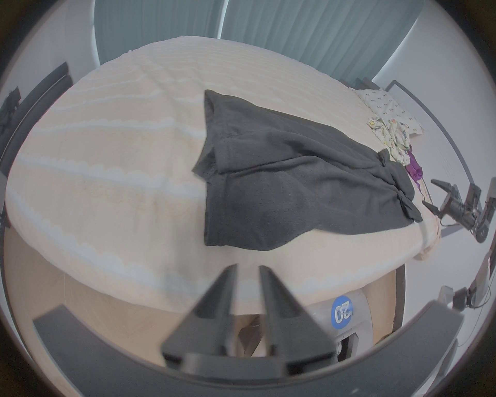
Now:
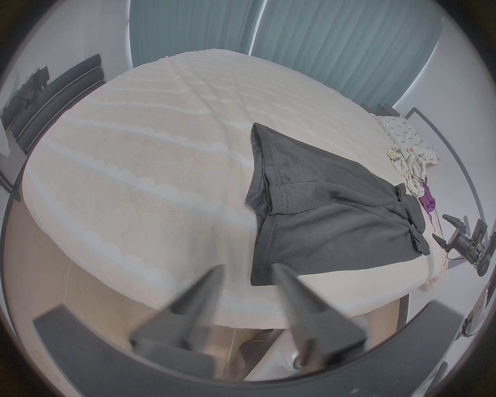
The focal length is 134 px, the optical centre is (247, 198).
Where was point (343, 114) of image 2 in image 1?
[317, 85]
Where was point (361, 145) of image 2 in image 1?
[337, 112]
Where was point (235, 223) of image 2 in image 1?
[181, 195]
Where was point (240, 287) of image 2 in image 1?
[190, 268]
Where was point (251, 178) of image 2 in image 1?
[200, 147]
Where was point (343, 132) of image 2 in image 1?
[315, 100]
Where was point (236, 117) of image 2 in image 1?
[190, 92]
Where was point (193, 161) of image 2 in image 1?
[141, 140]
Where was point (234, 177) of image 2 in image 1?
[182, 148]
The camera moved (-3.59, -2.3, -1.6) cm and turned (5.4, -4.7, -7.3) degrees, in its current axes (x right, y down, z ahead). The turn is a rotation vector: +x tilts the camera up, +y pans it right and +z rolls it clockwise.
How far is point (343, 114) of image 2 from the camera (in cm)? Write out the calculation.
In image 1: (317, 85)
Lens distortion: too large to triangulate
Depth by eye: about 45.7 cm
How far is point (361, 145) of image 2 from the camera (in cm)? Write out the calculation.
In image 1: (337, 112)
Lens distortion: too large to triangulate
Depth by eye: about 33.4 cm
